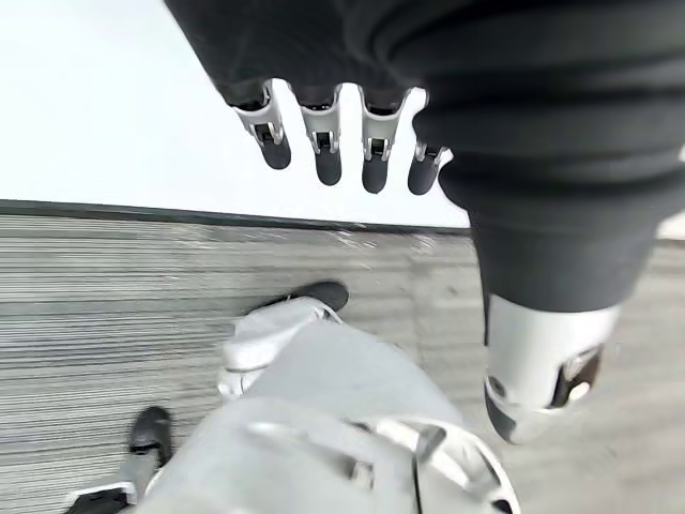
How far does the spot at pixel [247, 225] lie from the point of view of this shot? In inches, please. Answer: 23.5 inches
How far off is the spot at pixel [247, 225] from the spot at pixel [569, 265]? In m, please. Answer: 0.586 meters
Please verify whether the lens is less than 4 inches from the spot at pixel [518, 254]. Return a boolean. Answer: true
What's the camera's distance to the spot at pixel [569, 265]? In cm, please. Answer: 6.1 centimeters
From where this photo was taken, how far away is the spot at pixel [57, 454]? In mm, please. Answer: 480 millimeters
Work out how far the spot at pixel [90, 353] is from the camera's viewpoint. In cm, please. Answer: 50.7 centimeters
